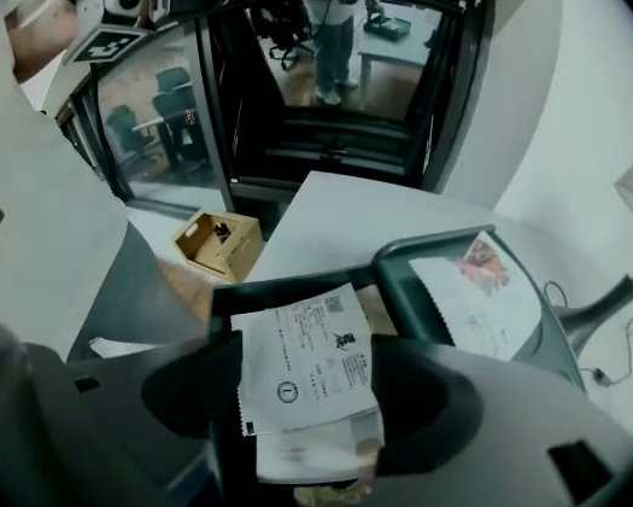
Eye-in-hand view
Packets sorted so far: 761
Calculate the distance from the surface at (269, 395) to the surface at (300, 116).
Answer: 1.343 meters
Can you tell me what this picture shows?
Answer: White printed packets lie in and on dark green bins beside a white table, with a small wooden box and glass panels looking onto an office area behind.
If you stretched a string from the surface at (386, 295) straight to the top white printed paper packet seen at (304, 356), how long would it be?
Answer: 0.068 meters
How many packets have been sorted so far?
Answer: 761 packets
